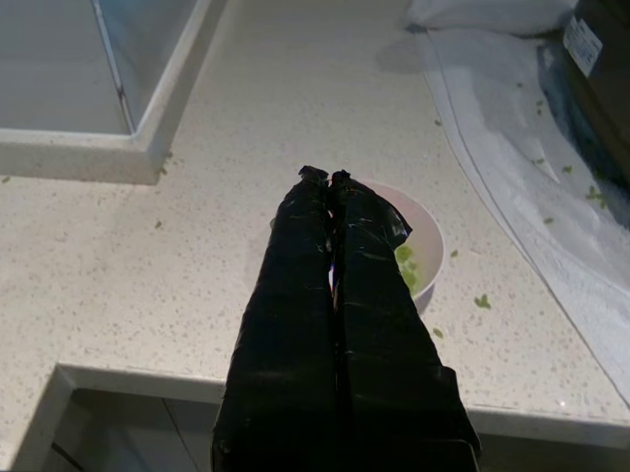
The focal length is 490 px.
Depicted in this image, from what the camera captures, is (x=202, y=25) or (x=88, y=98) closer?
(x=88, y=98)

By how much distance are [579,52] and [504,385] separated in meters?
0.285

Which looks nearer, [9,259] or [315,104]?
[9,259]

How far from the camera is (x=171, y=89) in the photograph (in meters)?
0.394

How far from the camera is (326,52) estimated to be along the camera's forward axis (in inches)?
20.19

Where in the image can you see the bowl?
(424, 239)

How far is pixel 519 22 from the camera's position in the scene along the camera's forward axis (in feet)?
1.710

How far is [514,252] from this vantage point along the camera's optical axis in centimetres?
37.0

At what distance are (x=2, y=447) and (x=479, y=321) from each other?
0.311 metres

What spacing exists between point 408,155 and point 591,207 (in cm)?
14.5

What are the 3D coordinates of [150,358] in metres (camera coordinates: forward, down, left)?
(0.312, 0.080, 0.108)

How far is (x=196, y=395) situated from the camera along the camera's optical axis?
0.322m

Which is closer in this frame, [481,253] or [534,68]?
[481,253]

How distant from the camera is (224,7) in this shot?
560 mm

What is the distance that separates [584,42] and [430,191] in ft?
0.570

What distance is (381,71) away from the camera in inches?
19.43

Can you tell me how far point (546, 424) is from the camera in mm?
307

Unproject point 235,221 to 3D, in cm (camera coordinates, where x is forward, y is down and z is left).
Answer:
(37.9, -1.2, 6.2)
